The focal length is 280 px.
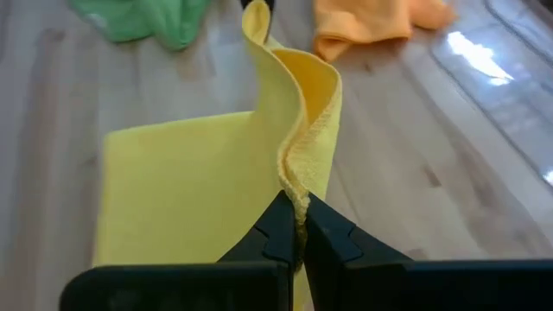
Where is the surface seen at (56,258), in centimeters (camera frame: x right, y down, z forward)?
(-17.9, 8.5, 22.9)

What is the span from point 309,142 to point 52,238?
0.812 feet

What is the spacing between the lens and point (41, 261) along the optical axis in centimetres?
22.8

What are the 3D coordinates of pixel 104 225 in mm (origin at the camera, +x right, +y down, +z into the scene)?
(-147, 60, 240)

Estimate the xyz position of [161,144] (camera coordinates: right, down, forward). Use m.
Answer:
(-0.111, -0.011, 0.274)

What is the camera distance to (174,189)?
0.253 metres

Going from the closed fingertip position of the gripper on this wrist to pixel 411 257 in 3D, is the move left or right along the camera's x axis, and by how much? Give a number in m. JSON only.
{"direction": "right", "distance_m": 0.101}

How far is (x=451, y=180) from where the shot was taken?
25.9cm

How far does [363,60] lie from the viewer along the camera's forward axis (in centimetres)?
33.2

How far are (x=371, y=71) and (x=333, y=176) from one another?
0.145 metres

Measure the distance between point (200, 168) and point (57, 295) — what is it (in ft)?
0.480

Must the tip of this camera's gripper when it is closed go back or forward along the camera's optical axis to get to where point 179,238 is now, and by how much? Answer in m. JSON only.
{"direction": "forward", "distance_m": 0.124}

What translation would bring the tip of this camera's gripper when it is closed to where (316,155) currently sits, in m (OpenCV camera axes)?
(0.007, -0.019, 0.012)

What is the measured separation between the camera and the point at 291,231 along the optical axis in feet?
0.238

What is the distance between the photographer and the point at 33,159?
27.3cm

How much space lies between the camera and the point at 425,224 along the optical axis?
0.240 m

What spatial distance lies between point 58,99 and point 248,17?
0.256 metres

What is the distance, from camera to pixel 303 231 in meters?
0.088

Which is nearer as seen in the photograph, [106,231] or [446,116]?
[106,231]

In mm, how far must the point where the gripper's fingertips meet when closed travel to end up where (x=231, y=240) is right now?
140

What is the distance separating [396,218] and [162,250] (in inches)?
7.83

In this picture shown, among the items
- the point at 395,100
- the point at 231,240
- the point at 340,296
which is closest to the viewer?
the point at 340,296

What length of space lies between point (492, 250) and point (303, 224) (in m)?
0.227

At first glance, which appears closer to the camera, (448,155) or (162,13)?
(448,155)

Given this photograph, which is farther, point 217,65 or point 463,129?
point 217,65

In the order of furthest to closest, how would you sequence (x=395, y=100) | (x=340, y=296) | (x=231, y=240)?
(x=395, y=100)
(x=231, y=240)
(x=340, y=296)

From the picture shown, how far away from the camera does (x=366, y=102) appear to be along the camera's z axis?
0.303m
